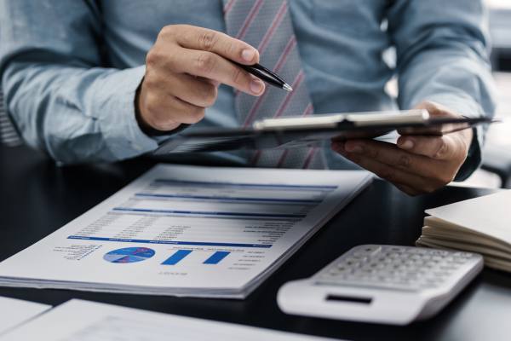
measured depth of the shirt cuff at 122,114 = 94.7 cm.
greater camera distance (the black pen at 266,75, the calculator keypad at 394,268) = The black pen.
the white calculator at 382,284 depth value = 63.3 cm.
